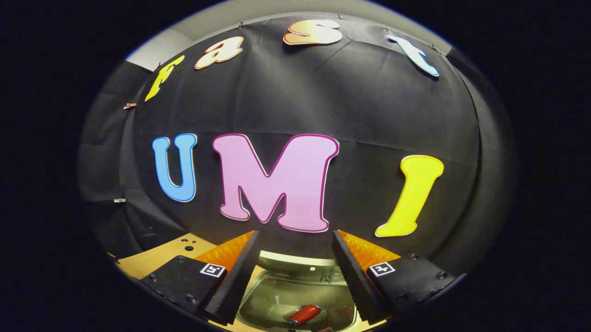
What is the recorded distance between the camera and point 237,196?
0.396 m

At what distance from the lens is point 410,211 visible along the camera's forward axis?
1.032 feet

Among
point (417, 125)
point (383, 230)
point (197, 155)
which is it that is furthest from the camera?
point (197, 155)

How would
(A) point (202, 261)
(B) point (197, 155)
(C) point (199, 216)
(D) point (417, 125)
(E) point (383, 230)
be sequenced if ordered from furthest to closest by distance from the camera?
(C) point (199, 216), (B) point (197, 155), (E) point (383, 230), (D) point (417, 125), (A) point (202, 261)

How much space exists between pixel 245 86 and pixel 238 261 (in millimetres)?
440

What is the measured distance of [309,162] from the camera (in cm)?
33.3

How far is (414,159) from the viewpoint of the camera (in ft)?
0.910

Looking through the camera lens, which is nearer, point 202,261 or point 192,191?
point 202,261

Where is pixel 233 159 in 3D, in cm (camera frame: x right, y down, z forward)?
(-16.6, -3.6, 37.0)

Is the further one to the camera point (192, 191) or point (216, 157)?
point (192, 191)

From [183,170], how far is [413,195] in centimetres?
72.4

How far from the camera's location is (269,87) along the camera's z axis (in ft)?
1.072

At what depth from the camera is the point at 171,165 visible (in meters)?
0.416

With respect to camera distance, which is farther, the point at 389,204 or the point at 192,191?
the point at 192,191

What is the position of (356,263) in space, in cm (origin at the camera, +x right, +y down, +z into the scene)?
(4.1, 7.1, 7.7)

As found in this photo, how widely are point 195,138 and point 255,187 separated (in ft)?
0.888

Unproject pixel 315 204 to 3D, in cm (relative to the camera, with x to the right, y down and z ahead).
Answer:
(4.6, 9.2, 35.5)

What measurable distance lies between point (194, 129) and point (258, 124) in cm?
24.2

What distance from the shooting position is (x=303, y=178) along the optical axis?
13.53 inches

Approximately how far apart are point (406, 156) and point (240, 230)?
558 millimetres

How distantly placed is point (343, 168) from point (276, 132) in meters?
0.182

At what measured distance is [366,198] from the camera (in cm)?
33.3

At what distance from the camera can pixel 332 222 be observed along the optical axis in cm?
36.7
